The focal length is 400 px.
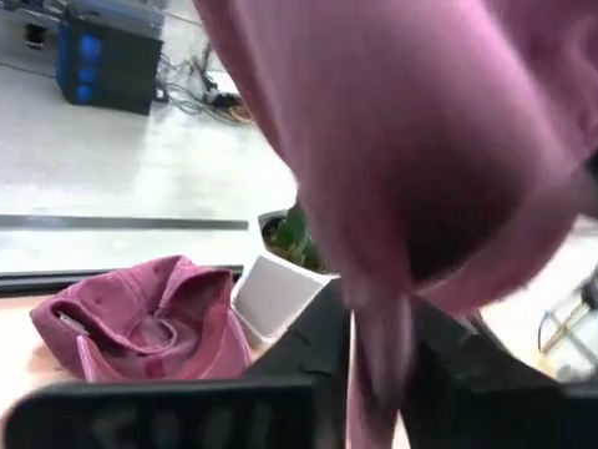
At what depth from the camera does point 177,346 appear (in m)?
0.459

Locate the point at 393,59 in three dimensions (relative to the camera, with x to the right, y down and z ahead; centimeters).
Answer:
(1.7, -2.9, 7.1)

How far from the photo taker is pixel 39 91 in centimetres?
255.7

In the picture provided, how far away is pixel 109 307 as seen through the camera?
461 mm

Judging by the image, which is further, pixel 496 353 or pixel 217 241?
pixel 217 241

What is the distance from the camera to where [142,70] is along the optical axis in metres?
2.650

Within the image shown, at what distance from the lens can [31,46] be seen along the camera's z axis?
2.944 meters

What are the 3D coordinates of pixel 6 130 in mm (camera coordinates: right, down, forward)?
(-1460, -472, 2151)

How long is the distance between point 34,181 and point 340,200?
2.231 meters

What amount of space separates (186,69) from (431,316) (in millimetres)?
3687

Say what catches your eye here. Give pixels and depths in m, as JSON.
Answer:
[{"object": "white pot", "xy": [275, 293], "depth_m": 0.456}]

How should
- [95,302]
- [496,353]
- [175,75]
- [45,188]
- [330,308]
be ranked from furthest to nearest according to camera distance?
[175,75] → [45,188] → [95,302] → [330,308] → [496,353]

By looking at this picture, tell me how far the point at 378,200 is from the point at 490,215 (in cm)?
2.4

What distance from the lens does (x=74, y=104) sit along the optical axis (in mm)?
2640

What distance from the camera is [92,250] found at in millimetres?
1746

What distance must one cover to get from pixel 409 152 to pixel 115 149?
258.7 cm

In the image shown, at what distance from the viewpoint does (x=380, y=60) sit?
7.1 centimetres

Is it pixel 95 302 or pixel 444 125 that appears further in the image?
pixel 95 302
